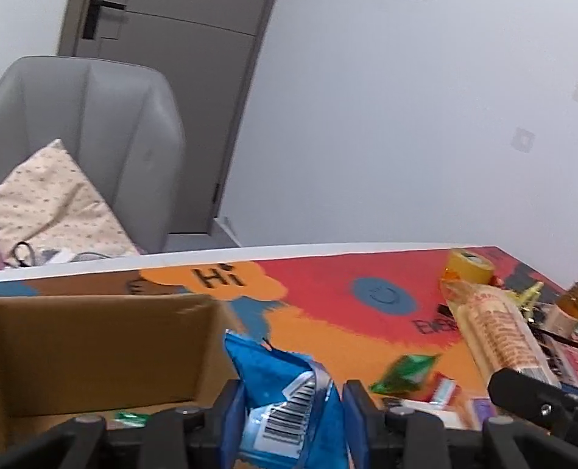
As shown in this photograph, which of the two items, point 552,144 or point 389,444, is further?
point 552,144

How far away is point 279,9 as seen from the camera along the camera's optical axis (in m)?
1.829

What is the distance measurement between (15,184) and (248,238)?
1287 millimetres

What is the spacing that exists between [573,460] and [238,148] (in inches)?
82.85

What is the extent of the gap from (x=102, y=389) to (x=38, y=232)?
67.2 centimetres

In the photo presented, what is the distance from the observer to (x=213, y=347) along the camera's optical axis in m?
0.295

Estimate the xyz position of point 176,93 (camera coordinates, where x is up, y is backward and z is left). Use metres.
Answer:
(0.621, -1.869, 0.483)

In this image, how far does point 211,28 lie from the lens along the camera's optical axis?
1.803 metres

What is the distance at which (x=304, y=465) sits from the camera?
0.129m

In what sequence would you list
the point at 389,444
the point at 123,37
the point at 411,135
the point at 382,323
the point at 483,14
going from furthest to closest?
the point at 123,37
the point at 411,135
the point at 483,14
the point at 382,323
the point at 389,444

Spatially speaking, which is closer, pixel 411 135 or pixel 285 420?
pixel 285 420

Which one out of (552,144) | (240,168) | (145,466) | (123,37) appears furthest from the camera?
(240,168)

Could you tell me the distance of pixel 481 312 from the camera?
0.217 meters

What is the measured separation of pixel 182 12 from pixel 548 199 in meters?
1.541

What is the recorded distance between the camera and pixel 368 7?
4.599 feet

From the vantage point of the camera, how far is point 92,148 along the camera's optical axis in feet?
3.103

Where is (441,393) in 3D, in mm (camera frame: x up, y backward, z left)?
(-149, -395, -146)

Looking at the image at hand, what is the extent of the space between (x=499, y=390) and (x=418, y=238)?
1.109m

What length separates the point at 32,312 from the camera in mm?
236

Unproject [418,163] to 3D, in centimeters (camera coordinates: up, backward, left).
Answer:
(20.7, -125.4, -36.9)

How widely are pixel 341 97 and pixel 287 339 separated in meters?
1.240

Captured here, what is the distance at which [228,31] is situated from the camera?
6.068 ft

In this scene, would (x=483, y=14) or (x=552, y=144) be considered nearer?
(x=552, y=144)
